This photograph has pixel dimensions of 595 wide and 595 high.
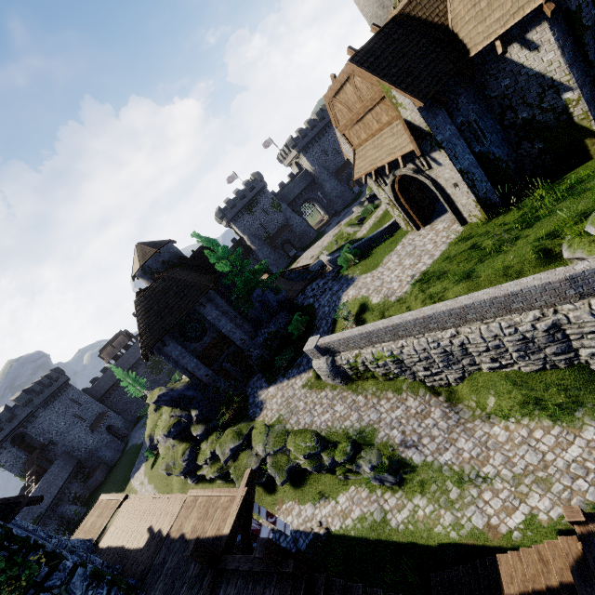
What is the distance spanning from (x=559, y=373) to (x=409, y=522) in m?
7.72

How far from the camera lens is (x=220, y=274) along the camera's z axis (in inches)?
1341

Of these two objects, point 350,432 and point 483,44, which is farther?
point 350,432

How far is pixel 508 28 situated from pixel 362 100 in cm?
551

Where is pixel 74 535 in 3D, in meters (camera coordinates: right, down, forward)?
(-13.37, 14.32, 17.86)

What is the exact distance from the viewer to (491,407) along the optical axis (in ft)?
39.2

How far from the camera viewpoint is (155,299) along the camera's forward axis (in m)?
22.4

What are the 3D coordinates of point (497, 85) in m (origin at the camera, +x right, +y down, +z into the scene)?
(8.03, -8.48, 11.92)

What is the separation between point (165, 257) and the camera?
107 feet

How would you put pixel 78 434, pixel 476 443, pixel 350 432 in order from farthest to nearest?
pixel 78 434 → pixel 350 432 → pixel 476 443

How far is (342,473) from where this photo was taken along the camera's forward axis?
14516mm

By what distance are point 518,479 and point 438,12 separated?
1767 cm

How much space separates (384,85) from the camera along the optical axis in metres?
12.0

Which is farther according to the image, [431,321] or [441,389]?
[441,389]

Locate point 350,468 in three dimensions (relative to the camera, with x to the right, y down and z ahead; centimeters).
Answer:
(249, 808, 1409)

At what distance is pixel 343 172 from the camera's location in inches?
2418

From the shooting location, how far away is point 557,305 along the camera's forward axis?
9539 millimetres

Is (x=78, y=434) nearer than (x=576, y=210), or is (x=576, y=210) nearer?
(x=576, y=210)

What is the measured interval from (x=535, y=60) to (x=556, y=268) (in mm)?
7521

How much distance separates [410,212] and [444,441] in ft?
39.9

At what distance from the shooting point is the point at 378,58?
483 inches

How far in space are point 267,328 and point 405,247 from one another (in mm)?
12090

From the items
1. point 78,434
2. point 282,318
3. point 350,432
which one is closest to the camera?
point 350,432
